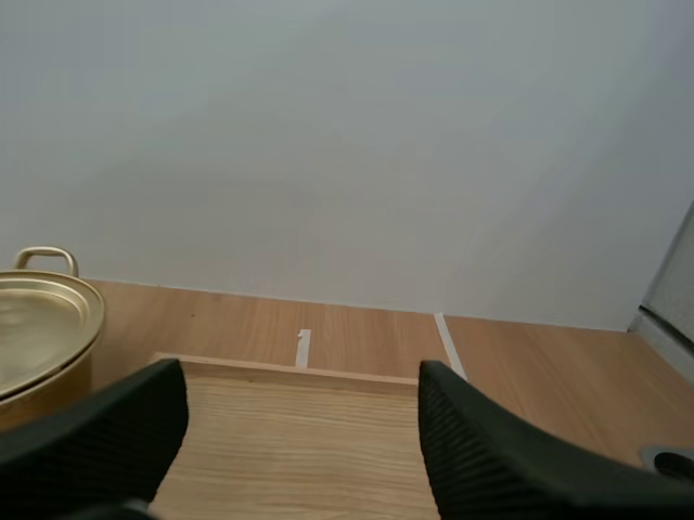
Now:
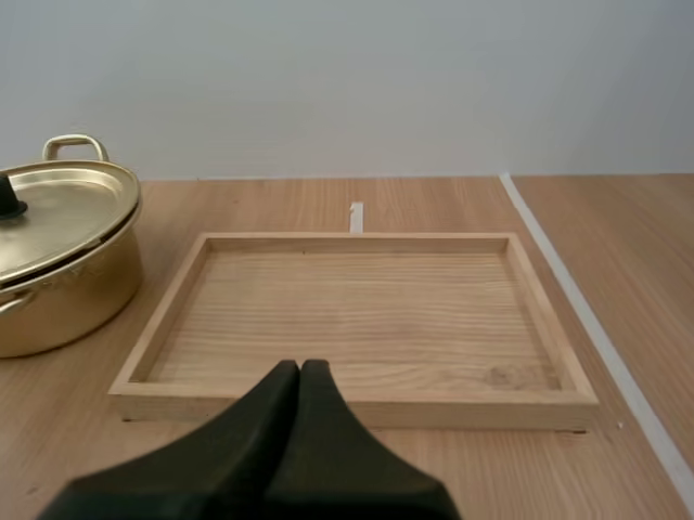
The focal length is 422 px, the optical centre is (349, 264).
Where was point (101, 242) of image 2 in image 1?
[61, 368]
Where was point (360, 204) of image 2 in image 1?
[308, 331]
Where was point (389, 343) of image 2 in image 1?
[318, 487]
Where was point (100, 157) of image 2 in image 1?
[70, 271]
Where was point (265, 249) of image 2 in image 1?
[214, 374]
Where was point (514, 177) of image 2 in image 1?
[447, 316]
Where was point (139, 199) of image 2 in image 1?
[103, 323]
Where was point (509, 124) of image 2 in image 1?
[444, 273]
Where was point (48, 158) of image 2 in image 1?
[18, 267]
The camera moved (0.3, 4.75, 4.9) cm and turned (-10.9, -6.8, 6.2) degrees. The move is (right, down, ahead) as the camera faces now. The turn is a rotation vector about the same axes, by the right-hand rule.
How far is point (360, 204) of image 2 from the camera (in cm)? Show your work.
Same point in image 1: (308, 331)
Lens distortion: small
Corrected for the turn = (308, 331) rotated by (10.9, 6.8, -6.2) degrees = (361, 251)
Parallax in y = 251 - 204 = 47 px
Pixels from centre = 251 - 264 = -13 px
Depth = (focal length * move down - pixels from centre * move ahead) / parallax = (422 * 4.75 - (-13) * 4.9) / 47 = (2004.5 - (-63.7)) / 47 = 2068.2 / 47 = 44.0 cm
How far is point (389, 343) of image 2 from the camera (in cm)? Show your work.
Same point in image 1: (318, 487)
Lens distortion: small
Corrected for the turn = (318, 487) rotated by (10.9, 6.8, -6.2) degrees = (387, 392)
Parallax in y = 392 - 343 = 49 px
Pixels from centre = 392 - 264 = 128 px
Depth = (focal length * move down - pixels from centre * move ahead) / parallax = (422 * 4.75 - 128 * 4.9) / 49 = (2004.5 - 627.2) / 49 = 1377.3 / 49 = 28.1 cm
